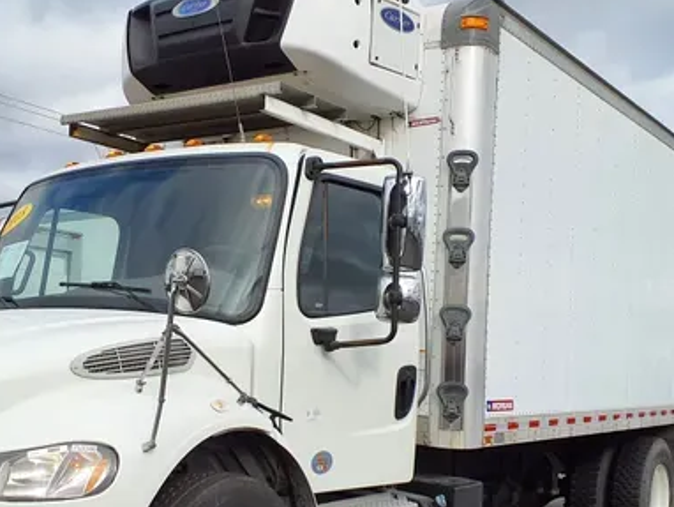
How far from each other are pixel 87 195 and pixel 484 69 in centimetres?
234

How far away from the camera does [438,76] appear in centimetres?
588

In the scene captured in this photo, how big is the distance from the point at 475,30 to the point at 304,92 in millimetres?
1152

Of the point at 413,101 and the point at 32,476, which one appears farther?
the point at 413,101

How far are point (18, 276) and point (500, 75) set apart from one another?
2.96 m

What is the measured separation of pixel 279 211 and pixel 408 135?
5.11 feet

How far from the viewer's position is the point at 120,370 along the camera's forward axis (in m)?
3.80

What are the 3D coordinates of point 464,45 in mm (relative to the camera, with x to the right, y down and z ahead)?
(712, -1161, 5861)

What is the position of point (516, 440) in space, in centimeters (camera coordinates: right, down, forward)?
(108, 113, 618)

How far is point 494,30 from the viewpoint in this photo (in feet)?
19.7

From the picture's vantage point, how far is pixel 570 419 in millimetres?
6909

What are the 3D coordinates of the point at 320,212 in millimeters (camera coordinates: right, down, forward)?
(-79, -186, 4732)

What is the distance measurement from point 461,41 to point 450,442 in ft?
7.34

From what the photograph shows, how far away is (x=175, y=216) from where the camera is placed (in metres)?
4.65

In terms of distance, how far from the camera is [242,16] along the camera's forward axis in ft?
17.3

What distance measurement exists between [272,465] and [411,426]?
1.15 metres

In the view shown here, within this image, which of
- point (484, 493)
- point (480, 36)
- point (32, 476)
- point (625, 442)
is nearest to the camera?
point (32, 476)

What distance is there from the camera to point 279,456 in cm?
431

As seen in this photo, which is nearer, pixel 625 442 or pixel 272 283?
pixel 272 283

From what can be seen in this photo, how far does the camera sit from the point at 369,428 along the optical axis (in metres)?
4.96

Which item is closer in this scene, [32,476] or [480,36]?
[32,476]

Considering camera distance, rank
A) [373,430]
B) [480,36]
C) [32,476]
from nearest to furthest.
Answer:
[32,476] < [373,430] < [480,36]

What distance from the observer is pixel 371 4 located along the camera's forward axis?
548cm
